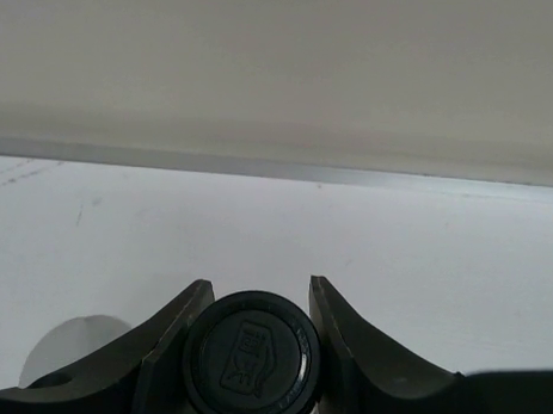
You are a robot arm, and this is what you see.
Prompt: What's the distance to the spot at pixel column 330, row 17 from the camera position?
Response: Approximately 33.5 centimeters

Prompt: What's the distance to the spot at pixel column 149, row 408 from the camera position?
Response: Approximately 7.3 centimeters

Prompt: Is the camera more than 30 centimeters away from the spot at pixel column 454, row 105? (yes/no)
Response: Yes

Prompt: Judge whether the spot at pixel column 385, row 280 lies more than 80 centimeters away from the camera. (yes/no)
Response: No

